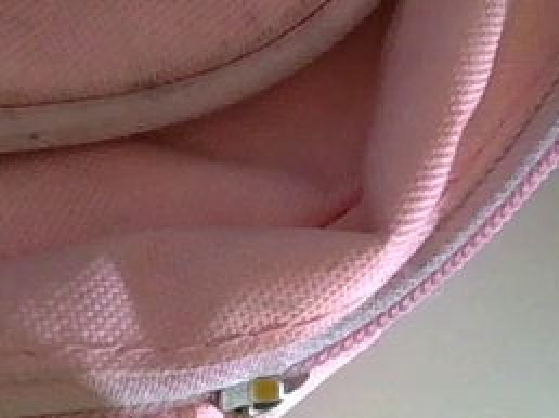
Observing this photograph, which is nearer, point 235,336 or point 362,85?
point 235,336

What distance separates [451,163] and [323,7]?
0.028m

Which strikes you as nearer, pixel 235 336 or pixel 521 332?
pixel 235 336

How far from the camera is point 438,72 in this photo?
102 millimetres

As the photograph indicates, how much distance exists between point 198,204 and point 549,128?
43mm

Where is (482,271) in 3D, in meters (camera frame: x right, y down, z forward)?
(0.036, 0.011, 0.153)

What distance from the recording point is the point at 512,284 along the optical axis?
15.5 centimetres

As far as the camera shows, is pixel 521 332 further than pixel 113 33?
Yes

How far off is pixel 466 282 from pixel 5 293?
0.088 meters

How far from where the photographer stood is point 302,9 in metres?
0.111

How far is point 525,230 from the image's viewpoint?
6.13 inches

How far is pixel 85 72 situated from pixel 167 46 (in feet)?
0.035

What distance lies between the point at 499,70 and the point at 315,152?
26 mm

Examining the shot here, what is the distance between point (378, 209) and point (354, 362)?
0.053m

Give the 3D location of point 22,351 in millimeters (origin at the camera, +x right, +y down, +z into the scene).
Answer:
(-27, 15, 88)

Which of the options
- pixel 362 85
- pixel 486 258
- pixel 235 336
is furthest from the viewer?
pixel 486 258

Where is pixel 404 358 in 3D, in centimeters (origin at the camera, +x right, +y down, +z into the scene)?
(2.2, 2.6, 14.9)

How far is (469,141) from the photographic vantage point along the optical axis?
0.104m

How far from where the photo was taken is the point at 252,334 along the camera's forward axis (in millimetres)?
93

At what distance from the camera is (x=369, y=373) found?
14.8 centimetres

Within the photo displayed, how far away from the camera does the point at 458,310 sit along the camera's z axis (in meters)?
0.152

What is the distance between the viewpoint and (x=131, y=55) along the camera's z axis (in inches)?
4.15

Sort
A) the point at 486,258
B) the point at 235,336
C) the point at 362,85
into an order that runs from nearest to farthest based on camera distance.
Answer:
the point at 235,336, the point at 362,85, the point at 486,258
